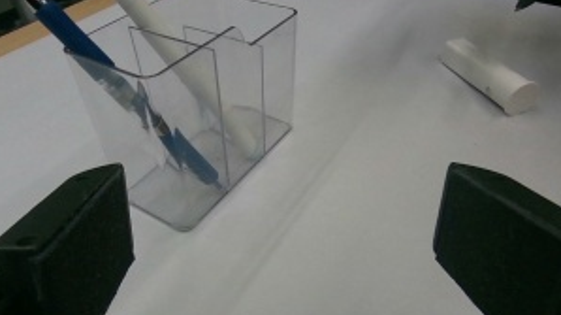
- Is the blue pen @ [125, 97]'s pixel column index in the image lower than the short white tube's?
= yes
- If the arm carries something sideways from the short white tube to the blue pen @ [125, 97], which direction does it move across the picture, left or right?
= left
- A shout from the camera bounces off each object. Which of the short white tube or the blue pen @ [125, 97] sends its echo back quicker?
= the blue pen
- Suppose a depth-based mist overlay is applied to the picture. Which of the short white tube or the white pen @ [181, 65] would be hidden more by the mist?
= the short white tube
